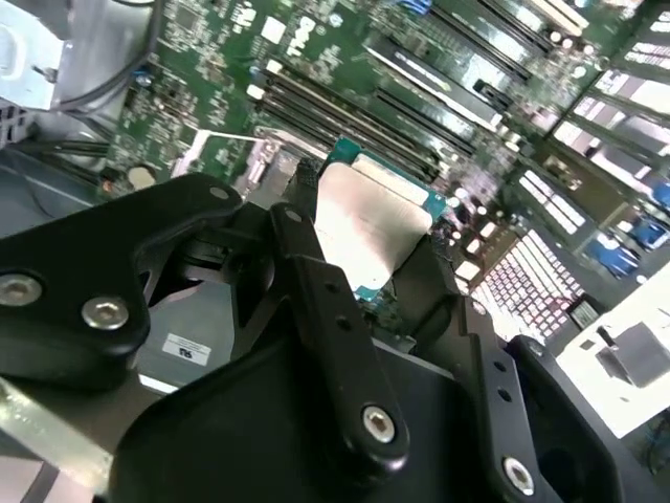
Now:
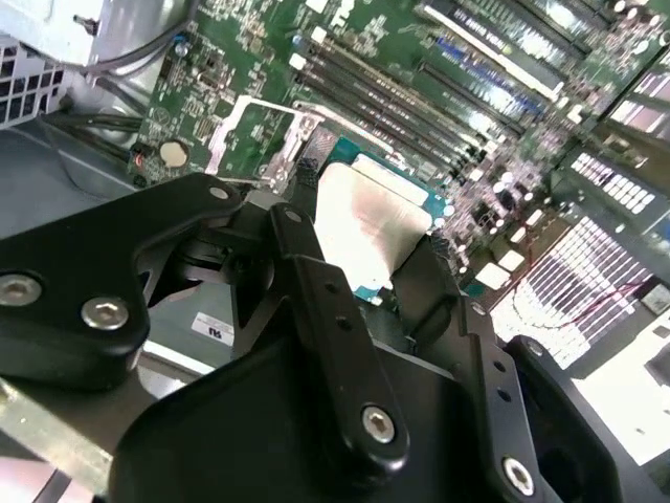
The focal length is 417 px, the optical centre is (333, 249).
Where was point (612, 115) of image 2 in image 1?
[556, 134]
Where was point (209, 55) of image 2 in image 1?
[171, 85]
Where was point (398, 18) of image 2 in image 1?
[351, 47]
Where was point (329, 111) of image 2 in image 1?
[289, 135]
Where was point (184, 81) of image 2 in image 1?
[148, 109]
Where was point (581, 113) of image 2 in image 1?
[518, 143]
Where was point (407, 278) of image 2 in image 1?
on the gripper
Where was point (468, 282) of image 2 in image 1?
hidden
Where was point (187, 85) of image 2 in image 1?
[151, 113]
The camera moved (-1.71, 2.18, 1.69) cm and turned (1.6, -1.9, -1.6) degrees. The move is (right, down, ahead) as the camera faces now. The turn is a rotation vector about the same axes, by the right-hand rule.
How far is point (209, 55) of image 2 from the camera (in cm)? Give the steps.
In image 1: (171, 85)
Lens distortion: small
With the camera's turn undone = (171, 85) rotated by (-1.6, 1.9, 1.6) degrees = (193, 96)
Parallax in y = 96 - 55 = 41 px
Pixels from centre = 96 - 249 = -153 px
Depth = (focal length * move down - pixels from centre * move ahead) / parallax = (417 * 2.18 - (-153) * 1.69) / 41 = (909.06 - (-258.57)) / 41 = 1167.63 / 41 = 28.5 cm
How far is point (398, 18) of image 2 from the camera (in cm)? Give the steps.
In image 1: (351, 47)
Lens distortion: small
With the camera's turn undone = (351, 47) rotated by (-1.6, 1.9, 1.6) degrees = (370, 62)
Parallax in y = 62 - 18 = 44 px
Pixels from centre = 62 - 249 = -187 px
Depth = (focal length * move down - pixels from centre * move ahead) / parallax = (417 * 2.18 - (-187) * 1.69) / 44 = (909.06 - (-316.03)) / 44 = 1225.09 / 44 = 27.8 cm
